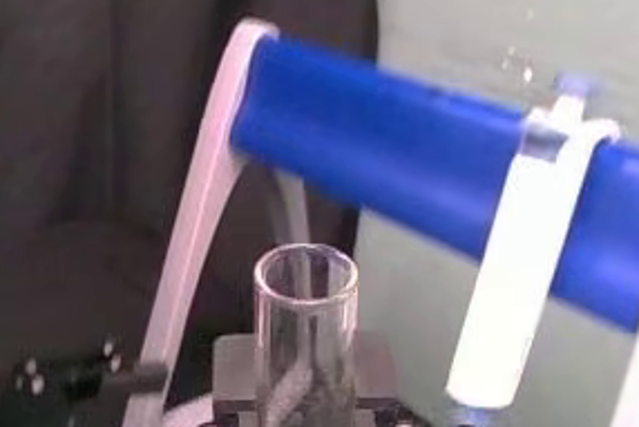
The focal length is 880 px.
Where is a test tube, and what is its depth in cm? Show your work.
Pixel: (307, 282)
Opposite edges: (258, 392), (354, 392)
Size in the image = 354 - 258 = 96 px
Physical size: about 1.5 cm
Depth = focal length * physical size / size in the image = 880 * 1.5 / 96 = 13.8 cm
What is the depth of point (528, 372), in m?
0.94
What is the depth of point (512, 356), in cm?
35.4
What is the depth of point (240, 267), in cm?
101.6
